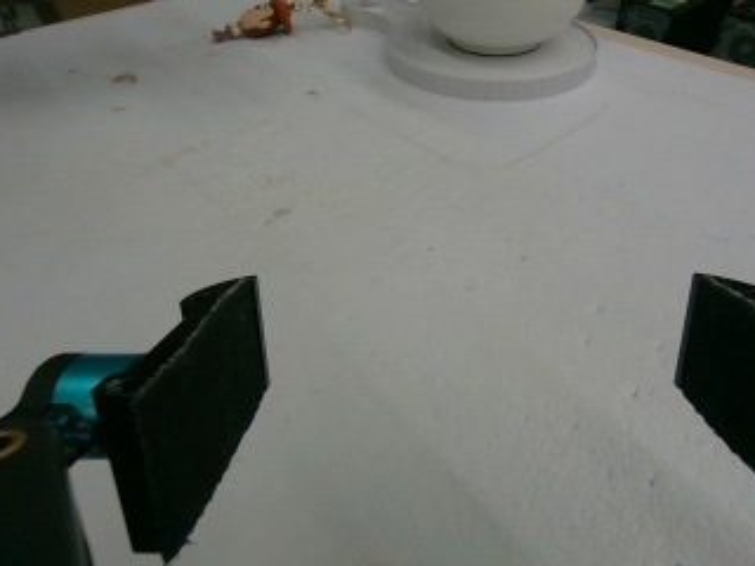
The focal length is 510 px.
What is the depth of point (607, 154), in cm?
30.3
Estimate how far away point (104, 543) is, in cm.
14.9
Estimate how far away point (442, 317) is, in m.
0.213
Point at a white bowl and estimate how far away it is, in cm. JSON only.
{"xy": [489, 27], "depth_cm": 35.2}
